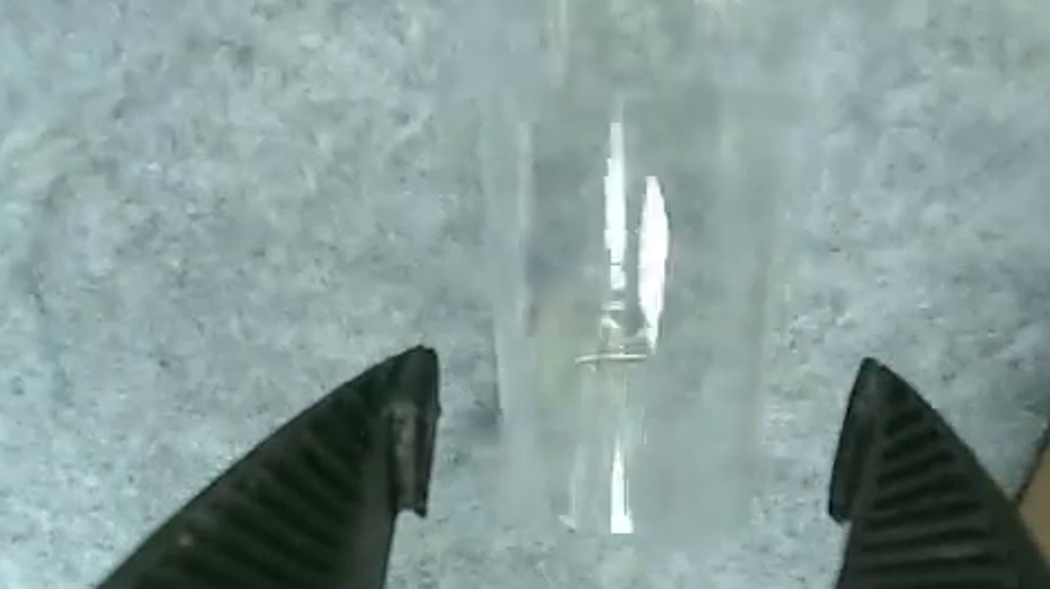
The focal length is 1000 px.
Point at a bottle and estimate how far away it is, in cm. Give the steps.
Location: (634, 50)
Opposite edges: (481, 94), (793, 103)
Size in pixels = √((793 - 481)² + (103 - 94)²) = 312 px
Real size ≈ 4.9 cm
Distance from the camera = focal length · real size / size in pixels = 1000 · 4.9 / 312 = 15.7 cm
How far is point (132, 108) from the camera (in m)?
0.165
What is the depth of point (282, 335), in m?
0.185
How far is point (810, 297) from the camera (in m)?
0.174
